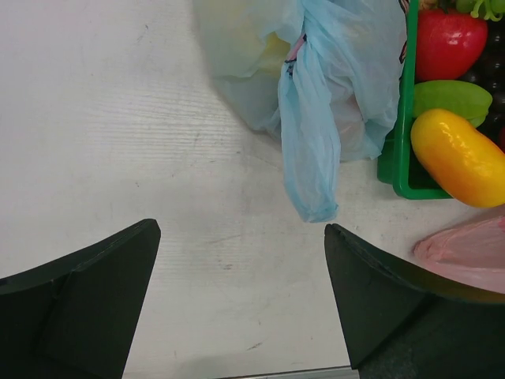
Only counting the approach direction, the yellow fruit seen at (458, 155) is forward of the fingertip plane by 12.3 centimetres.
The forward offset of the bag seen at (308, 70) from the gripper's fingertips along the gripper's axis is 12.4 centimetres.
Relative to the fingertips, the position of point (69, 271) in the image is lower.
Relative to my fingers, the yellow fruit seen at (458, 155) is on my right.
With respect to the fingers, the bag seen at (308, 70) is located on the right.
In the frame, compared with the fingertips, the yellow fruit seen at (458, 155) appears higher.
